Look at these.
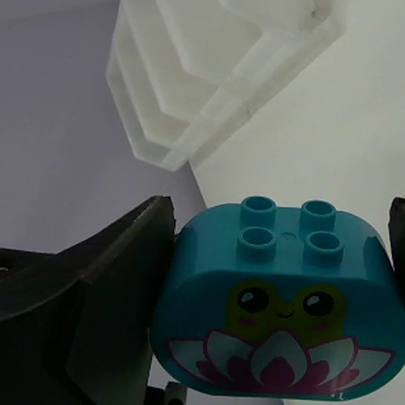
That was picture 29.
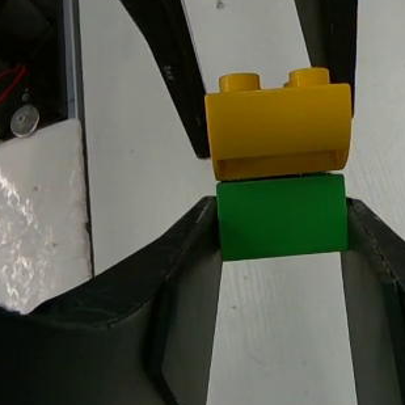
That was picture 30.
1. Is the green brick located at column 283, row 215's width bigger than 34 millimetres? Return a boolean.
false
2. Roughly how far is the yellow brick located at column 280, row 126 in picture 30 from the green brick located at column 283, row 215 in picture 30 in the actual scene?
24 millimetres
